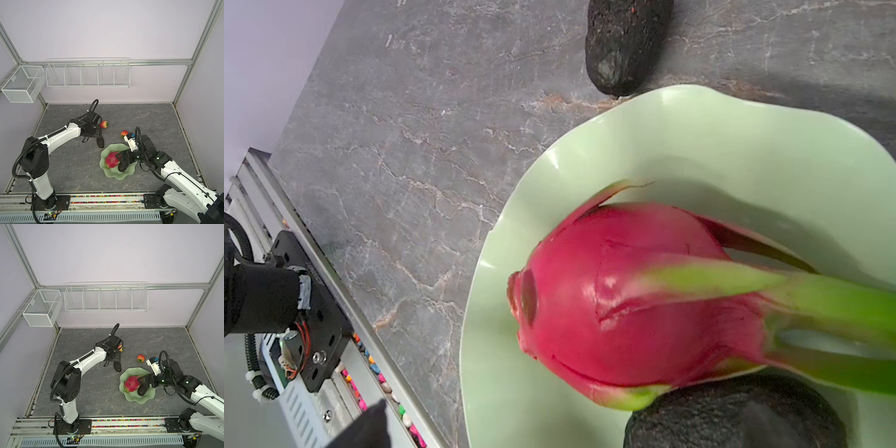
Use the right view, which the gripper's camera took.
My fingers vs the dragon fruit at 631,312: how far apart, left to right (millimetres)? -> The lateral offset of the dragon fruit at 631,312 from the gripper fingertips is 27 millimetres to the right.
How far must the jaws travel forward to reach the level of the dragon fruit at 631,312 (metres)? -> The fingertips would come level with the dragon fruit at 631,312 after a forward move of 0.060 metres.
